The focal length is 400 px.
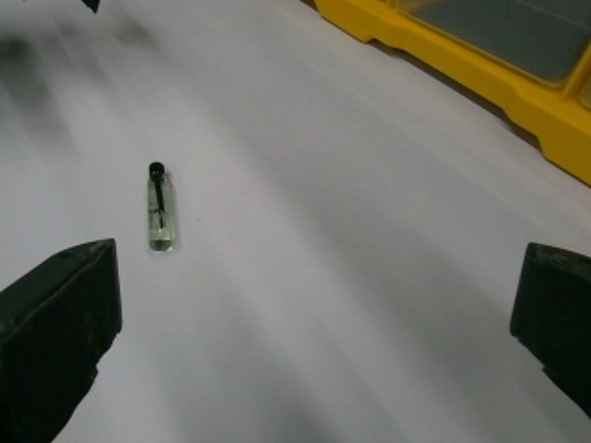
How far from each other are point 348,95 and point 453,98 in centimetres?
6.2

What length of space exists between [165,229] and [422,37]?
18.8 centimetres

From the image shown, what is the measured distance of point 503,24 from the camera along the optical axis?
0.687 feet

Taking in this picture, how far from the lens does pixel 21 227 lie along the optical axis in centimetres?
19.5

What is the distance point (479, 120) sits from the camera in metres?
0.232

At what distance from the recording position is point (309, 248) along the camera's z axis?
0.183 m

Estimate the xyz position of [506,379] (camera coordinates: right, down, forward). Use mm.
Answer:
(76, 57, 147)

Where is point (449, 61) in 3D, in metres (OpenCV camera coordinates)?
(0.089, -0.093, 0.237)

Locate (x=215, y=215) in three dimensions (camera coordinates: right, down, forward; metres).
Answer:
(-0.040, -0.003, 0.196)

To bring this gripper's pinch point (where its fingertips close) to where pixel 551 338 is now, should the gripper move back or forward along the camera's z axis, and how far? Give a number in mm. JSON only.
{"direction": "back", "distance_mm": 29}

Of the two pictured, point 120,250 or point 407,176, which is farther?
point 407,176

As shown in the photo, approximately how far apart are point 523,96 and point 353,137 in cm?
8.6

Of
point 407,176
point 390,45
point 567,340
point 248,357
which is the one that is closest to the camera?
point 567,340

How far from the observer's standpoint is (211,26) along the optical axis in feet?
1.016

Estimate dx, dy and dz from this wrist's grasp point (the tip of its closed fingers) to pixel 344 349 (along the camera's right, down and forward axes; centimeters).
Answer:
(1.6, 4.3, 4.2)

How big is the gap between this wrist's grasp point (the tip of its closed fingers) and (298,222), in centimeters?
8.0

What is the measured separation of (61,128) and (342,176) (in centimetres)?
17.6

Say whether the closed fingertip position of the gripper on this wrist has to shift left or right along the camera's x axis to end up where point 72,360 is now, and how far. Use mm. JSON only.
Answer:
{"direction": "left", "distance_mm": 42}

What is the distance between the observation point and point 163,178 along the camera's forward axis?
0.675 ft

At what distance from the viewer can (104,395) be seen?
146 mm

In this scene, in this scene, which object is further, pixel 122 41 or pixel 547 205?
pixel 122 41

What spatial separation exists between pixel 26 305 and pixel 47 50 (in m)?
0.318

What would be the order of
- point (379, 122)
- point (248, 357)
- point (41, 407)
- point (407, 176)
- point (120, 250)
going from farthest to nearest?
point (379, 122) → point (407, 176) → point (120, 250) → point (248, 357) → point (41, 407)

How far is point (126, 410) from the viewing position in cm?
14.3

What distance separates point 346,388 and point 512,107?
168mm

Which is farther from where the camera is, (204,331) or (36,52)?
(36,52)

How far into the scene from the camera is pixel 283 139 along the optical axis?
0.748 feet
